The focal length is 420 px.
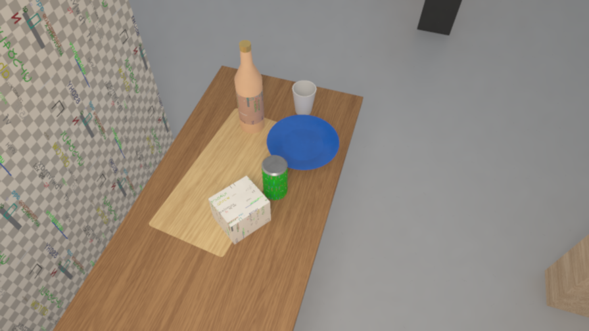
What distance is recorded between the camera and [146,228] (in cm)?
108.6

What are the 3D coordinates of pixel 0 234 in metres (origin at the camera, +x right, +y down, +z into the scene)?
(-0.781, 0.185, 1.122)

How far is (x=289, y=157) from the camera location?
122.6cm

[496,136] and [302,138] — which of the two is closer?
[302,138]

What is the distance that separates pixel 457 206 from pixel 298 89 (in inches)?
42.35

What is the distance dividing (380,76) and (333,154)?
1429mm

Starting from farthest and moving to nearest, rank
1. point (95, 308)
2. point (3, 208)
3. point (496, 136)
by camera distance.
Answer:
1. point (496, 136)
2. point (3, 208)
3. point (95, 308)

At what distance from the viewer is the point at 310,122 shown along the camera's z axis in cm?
130.1

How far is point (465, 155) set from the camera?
2.145 m

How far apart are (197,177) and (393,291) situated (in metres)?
0.980

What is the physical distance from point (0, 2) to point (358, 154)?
1.575m

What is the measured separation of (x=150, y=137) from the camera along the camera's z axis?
1.747 meters

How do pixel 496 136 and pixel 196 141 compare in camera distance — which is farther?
pixel 496 136

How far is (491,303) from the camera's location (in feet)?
5.542

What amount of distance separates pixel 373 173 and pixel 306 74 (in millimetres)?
787

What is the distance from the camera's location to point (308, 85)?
130.3 centimetres

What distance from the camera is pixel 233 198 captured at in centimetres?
103.6

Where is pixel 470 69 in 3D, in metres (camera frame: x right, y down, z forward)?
(1.065, -0.583, 2.554)

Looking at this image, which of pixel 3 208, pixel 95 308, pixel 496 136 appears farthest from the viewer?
pixel 496 136

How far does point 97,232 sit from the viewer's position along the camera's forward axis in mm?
1548

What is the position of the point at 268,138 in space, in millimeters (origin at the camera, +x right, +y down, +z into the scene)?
(-77, -79, 1250)

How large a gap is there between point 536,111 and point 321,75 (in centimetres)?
121.8
